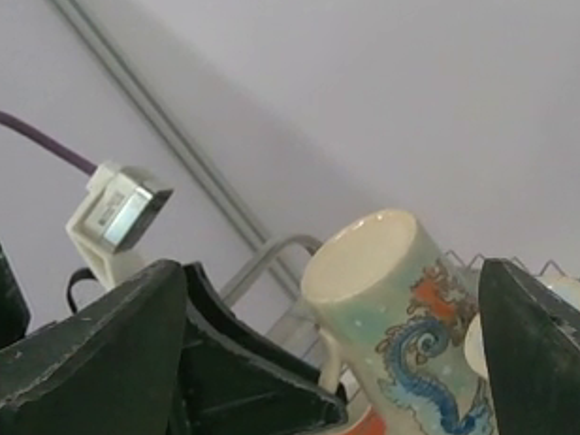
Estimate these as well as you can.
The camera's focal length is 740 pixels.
1. Could you figure out which of pixel (42, 409) and pixel (112, 422) is farther away?
pixel (112, 422)
2. Which one's nearer, pixel (198, 145) or pixel (322, 339)?
pixel (322, 339)
3. Which lies at the greater depth: pixel (326, 309) or pixel (164, 85)?
pixel (164, 85)
4. What distance separates pixel (522, 396) from the camera, in millimeters? Number only.
112
5. Distance between pixel (322, 339) and pixel (522, 396) please
I need it in millimeters. Number only.
267
